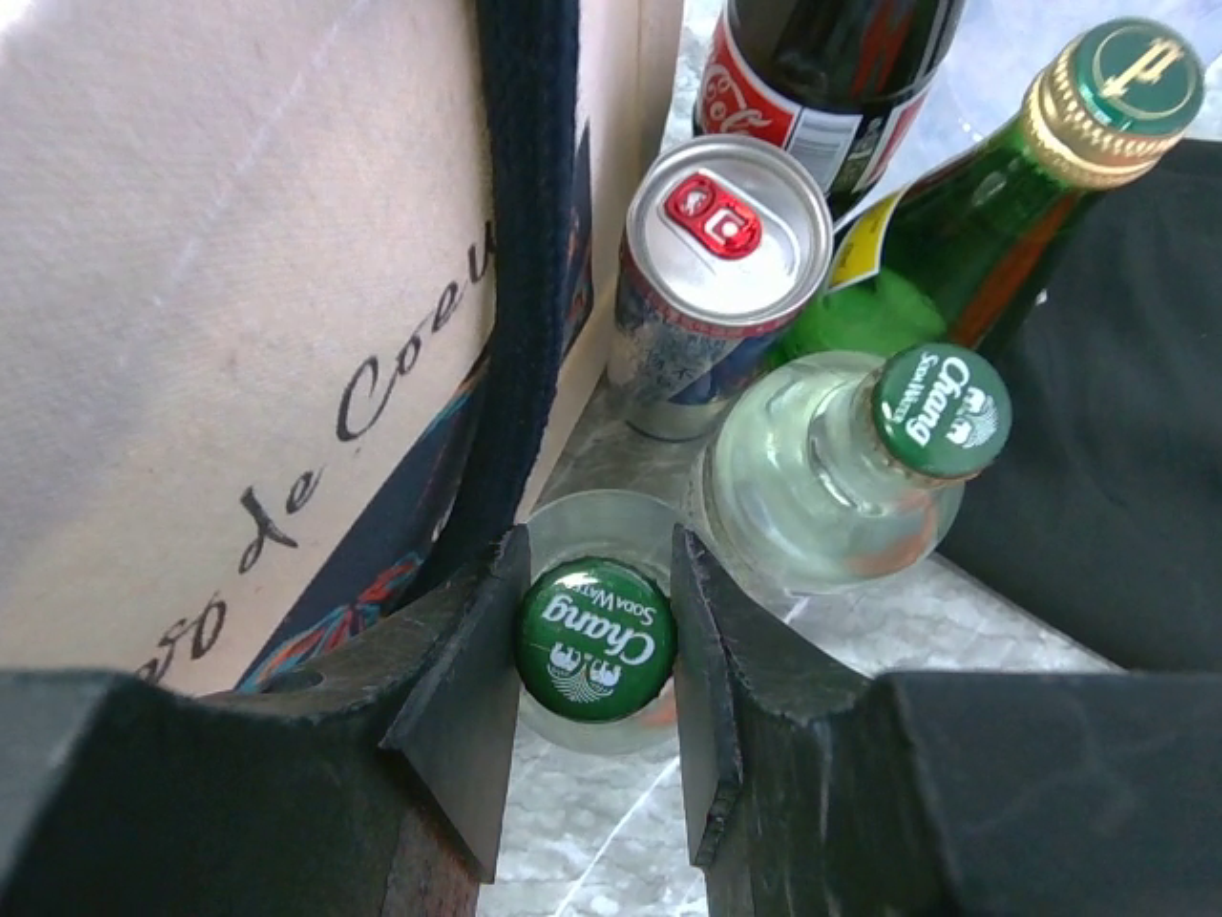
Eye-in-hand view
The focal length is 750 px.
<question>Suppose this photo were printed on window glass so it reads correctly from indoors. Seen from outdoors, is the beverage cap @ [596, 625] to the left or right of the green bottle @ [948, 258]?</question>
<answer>right</answer>
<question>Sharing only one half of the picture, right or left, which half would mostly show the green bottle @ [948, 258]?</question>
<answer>right</answer>
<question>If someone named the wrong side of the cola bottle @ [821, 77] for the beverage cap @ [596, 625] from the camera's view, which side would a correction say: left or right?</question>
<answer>left</answer>
